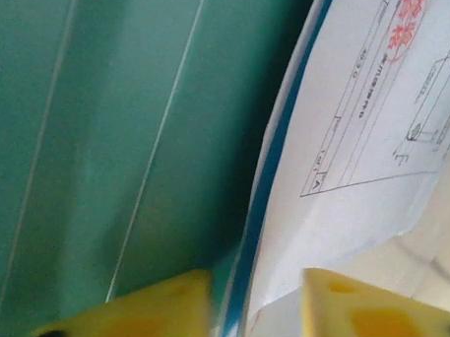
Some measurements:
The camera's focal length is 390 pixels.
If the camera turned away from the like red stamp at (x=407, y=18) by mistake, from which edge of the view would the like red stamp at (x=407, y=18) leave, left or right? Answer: Right.
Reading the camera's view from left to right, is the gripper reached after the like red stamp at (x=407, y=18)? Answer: No.
